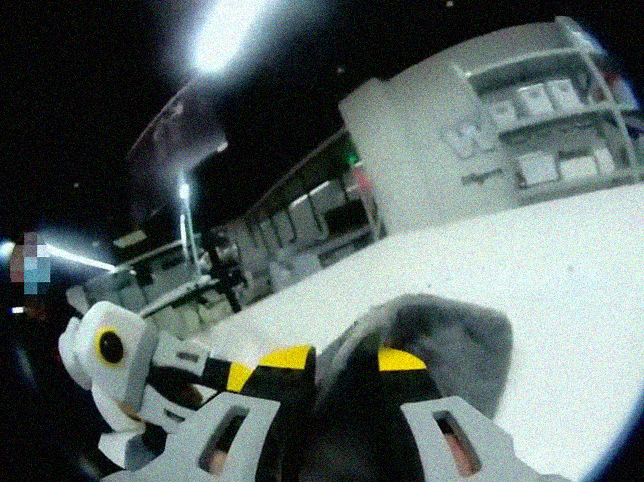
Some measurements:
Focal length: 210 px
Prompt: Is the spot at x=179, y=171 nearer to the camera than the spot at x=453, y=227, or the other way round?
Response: spot at x=179, y=171

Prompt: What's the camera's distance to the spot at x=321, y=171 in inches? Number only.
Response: 159

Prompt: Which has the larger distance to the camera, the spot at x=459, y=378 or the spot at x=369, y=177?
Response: spot at x=369, y=177

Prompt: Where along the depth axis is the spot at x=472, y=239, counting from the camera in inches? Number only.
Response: 19

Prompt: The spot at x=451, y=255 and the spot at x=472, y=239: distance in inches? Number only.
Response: 5

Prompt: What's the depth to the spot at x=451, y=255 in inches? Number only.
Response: 17

